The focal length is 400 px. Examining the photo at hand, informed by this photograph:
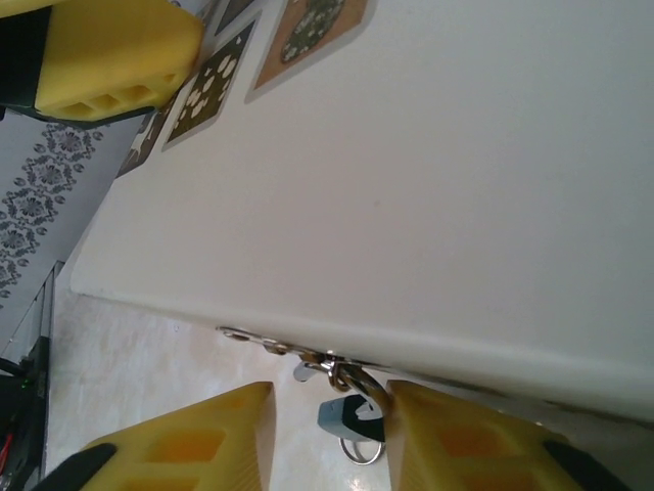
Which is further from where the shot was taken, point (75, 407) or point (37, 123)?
point (37, 123)

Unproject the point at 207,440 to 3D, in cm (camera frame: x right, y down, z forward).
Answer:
(-2.1, 3.4, 7.0)

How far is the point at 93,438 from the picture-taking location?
0.277 meters

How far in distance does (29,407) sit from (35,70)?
0.377m

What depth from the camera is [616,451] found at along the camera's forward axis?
86 mm

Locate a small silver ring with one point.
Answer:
(358,452)

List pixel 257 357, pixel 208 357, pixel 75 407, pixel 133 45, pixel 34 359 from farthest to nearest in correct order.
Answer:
pixel 34 359 → pixel 75 407 → pixel 208 357 → pixel 257 357 → pixel 133 45

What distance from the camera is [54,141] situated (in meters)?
0.603

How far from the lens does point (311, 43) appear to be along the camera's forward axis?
7.7cm

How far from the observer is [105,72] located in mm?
131

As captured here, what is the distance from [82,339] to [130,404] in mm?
171

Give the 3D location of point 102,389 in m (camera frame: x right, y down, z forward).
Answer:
(-0.170, 0.105, 0.301)

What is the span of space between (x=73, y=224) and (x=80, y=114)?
60.1cm

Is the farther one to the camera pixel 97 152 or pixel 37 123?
pixel 97 152

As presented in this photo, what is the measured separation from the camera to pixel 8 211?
0.603m

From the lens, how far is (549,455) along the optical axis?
0.060 m

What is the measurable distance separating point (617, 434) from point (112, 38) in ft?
0.585

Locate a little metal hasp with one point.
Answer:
(307, 363)

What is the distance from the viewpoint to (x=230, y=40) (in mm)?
115

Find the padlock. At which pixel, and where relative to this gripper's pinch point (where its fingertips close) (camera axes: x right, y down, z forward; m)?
[342,417], offset (0.003, 0.009, 0.012)
